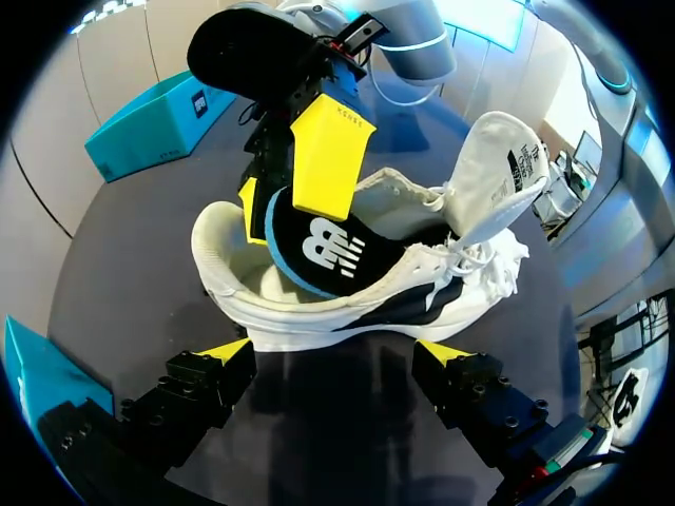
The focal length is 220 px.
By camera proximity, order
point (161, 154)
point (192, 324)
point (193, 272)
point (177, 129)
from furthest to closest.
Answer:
point (161, 154)
point (177, 129)
point (193, 272)
point (192, 324)

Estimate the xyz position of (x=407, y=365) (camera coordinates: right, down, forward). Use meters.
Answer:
(0.063, 0.094, 0.173)

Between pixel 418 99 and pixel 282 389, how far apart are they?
2.361 feet

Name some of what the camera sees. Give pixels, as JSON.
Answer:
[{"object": "black blue-edged insole", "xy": [327, 253]}]

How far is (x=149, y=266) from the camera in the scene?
8.24 inches

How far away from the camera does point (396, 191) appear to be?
12.2 centimetres

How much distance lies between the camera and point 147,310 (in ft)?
0.596

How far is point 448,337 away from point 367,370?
84 millimetres

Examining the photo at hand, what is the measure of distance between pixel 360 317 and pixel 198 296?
0.171m

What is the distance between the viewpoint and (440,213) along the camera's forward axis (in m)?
0.133

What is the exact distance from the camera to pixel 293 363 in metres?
0.172

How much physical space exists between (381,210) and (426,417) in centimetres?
17.8

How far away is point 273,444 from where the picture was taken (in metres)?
0.133

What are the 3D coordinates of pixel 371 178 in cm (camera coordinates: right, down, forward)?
(2.1, -4.5, 12.0)

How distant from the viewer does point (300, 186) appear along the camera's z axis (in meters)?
0.071

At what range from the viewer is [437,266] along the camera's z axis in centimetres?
10.4

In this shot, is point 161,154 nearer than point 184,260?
No

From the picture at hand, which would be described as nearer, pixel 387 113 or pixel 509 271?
pixel 509 271
